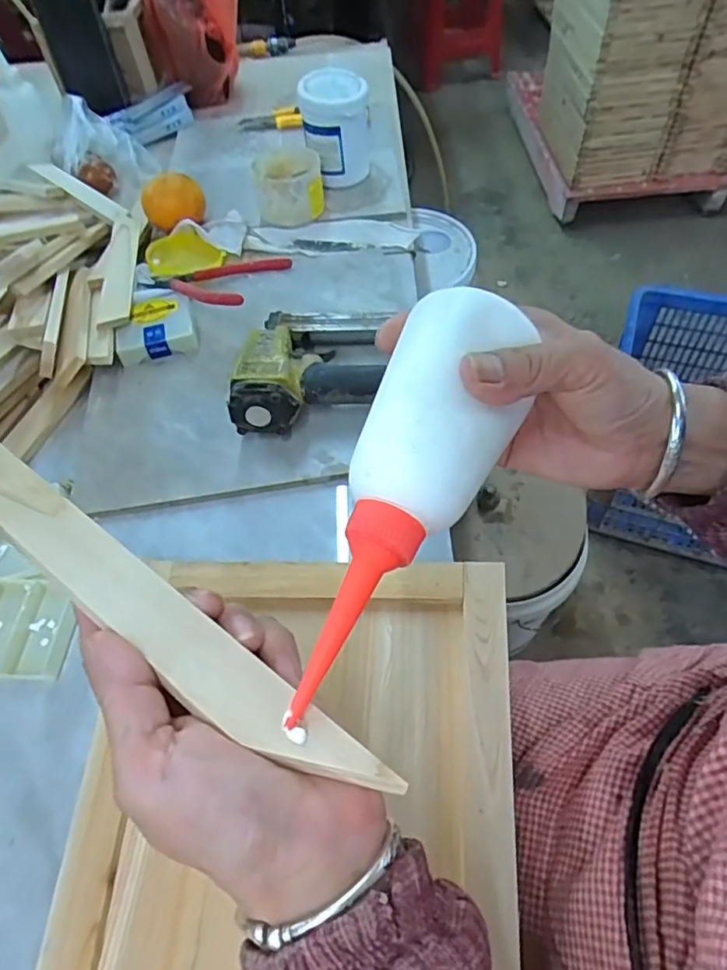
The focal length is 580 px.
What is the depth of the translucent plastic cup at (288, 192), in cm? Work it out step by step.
Opposite edges: (289, 149), (289, 228)
Real size ~ 9.2 cm
Size in pixels = 228 - 149 = 79 px
Distance from the camera = focal length * real size / size in pixels = 580 * 9.2 / 79 = 67.5 cm
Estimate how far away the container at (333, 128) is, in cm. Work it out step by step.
Opposite edges: (332, 67), (335, 189)
Real size ~ 14.5 cm
Size in pixels = sqrt((335 - 332)**2 + (189 - 67)**2) = 122 px
Distance from the camera = focal length * real size / size in pixels = 580 * 14.5 / 122 = 68.9 cm
